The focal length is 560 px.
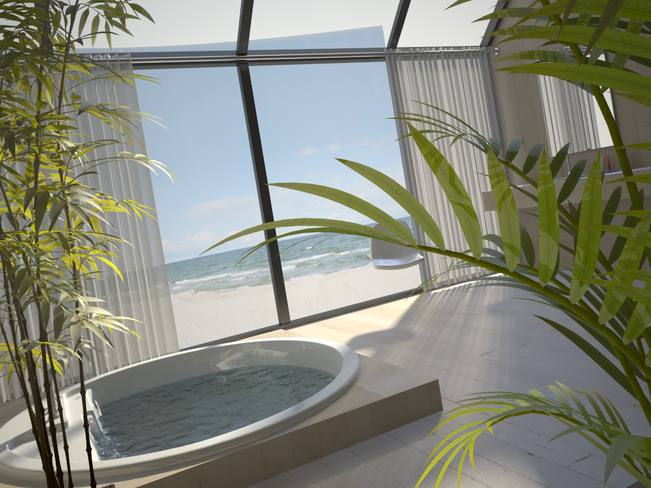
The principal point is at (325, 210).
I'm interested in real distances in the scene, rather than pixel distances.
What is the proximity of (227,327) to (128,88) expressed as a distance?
11.3m

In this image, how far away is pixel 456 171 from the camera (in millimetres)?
5010

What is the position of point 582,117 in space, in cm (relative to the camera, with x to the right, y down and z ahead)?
(209, -76, 457)

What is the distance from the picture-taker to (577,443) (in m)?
1.79

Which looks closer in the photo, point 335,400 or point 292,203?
point 335,400

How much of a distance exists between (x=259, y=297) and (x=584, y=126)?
11.2 meters

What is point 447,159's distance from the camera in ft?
16.4

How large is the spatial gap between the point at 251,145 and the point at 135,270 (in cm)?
126

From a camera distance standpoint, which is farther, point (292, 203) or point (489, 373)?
point (292, 203)

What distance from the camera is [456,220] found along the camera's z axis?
4.93m

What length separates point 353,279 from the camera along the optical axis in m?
15.2

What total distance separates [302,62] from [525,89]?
6.76 ft

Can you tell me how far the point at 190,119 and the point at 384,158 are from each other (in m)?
5.26

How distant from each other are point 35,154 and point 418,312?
10.6 feet

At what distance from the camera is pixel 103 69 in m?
3.75

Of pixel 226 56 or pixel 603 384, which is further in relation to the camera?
pixel 226 56

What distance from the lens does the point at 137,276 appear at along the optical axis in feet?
12.2

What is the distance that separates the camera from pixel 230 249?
572 inches

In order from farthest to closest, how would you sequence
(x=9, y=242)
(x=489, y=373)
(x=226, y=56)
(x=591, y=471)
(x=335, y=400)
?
(x=226, y=56) → (x=489, y=373) → (x=335, y=400) → (x=591, y=471) → (x=9, y=242)

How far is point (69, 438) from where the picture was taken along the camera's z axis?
224cm

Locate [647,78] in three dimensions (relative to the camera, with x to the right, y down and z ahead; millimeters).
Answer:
(272, -111, 475)

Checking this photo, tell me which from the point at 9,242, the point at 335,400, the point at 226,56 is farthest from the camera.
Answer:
the point at 226,56

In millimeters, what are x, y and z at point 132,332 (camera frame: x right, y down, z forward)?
(-494, 312, 1441)
